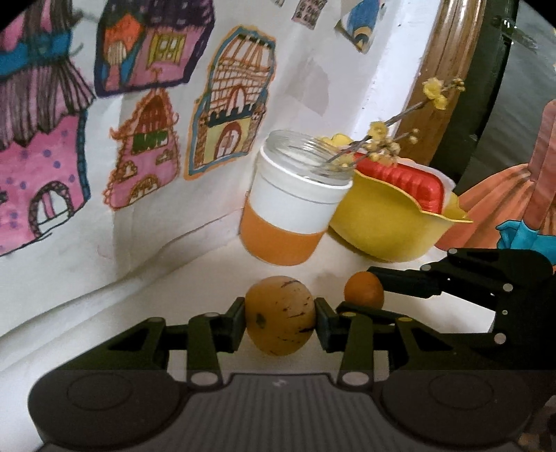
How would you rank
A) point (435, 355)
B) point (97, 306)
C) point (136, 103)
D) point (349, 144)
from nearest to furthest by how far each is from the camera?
point (435, 355), point (136, 103), point (97, 306), point (349, 144)

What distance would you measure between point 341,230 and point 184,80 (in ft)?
0.746

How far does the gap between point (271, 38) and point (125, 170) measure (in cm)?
12.9

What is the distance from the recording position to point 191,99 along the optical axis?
114 mm

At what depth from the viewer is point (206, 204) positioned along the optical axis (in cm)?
18.4

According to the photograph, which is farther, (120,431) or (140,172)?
(140,172)

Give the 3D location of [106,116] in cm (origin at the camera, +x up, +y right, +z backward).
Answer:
(4.9, -6.9, -7.7)

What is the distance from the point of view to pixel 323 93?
0.814 ft

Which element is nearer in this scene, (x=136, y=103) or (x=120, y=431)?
(x=120, y=431)

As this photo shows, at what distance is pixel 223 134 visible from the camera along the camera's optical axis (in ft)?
0.509

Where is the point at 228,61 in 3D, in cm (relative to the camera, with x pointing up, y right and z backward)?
(10.1, -2.8, -11.9)

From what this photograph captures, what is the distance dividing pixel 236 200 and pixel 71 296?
156 mm

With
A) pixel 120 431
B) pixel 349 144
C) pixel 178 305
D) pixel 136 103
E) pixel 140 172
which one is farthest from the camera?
pixel 349 144

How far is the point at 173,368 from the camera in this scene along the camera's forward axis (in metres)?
0.131

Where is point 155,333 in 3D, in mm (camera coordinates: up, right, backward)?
(-36, -46, -84)

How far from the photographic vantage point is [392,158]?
238 mm

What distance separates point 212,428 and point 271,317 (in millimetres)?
91

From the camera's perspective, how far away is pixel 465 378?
0.148ft

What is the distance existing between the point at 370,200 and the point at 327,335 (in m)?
0.164

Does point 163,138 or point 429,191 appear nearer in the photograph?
point 163,138

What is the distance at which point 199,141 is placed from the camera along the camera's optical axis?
0.137 m

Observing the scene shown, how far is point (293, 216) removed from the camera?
200 mm
